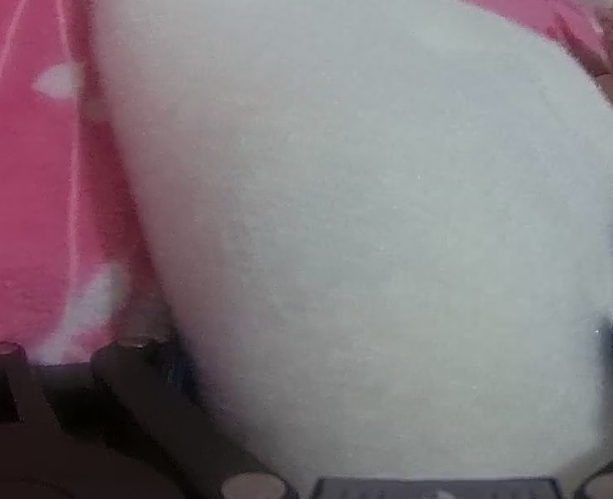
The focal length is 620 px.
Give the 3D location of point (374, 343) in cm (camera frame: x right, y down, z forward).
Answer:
(1.1, 1.6, 10.3)

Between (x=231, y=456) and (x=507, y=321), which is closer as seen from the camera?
(x=231, y=456)

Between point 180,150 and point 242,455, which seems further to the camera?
point 180,150

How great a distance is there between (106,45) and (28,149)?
0.03 meters

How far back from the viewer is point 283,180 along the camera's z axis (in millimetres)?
110

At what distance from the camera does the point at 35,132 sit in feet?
0.43

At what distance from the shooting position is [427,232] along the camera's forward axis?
0.372 ft

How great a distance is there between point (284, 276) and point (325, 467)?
33 mm

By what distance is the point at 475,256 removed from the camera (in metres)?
0.12

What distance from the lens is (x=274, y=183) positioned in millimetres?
109

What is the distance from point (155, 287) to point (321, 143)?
49 millimetres

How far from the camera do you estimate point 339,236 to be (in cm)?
10.7

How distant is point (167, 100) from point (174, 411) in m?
0.07

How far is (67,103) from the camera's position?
5.54 inches

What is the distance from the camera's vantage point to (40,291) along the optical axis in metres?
0.12

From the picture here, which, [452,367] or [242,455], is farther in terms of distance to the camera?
[452,367]

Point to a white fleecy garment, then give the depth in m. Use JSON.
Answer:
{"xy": [349, 179], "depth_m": 0.114}

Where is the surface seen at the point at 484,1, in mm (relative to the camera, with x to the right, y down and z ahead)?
(131, -187, 428)
